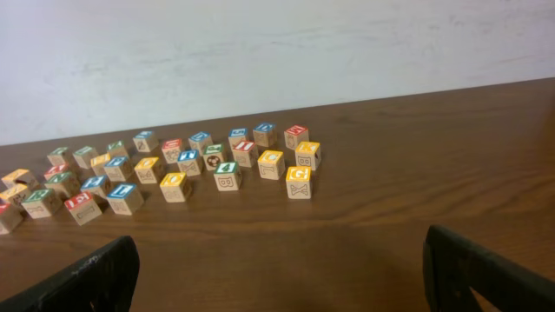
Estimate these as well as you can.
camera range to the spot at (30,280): 31.1 centimetres
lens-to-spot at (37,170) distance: 53.7 centimetres
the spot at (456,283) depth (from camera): 8.2 centimetres
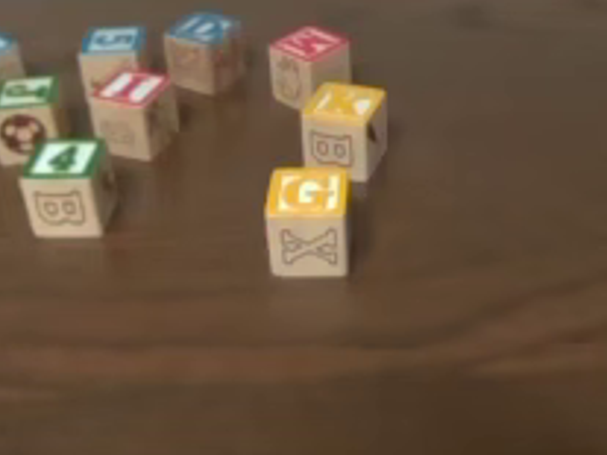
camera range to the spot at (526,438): 30.5 centimetres
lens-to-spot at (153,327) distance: 35.5 centimetres
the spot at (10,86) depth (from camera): 44.2 centimetres
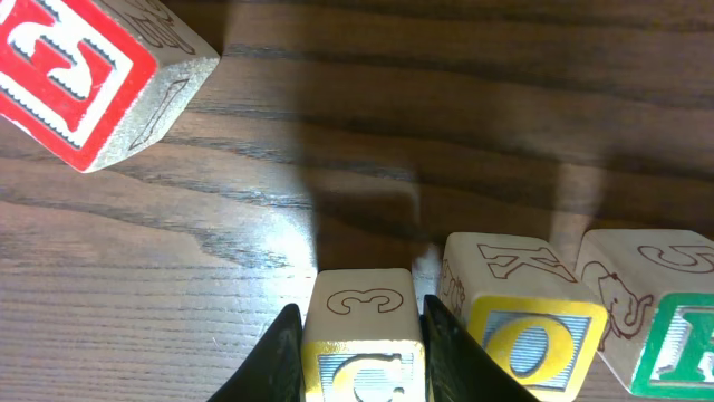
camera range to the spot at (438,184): 10.1 centimetres
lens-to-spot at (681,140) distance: 9.3 centimetres
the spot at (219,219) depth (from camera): 10.9 centimetres
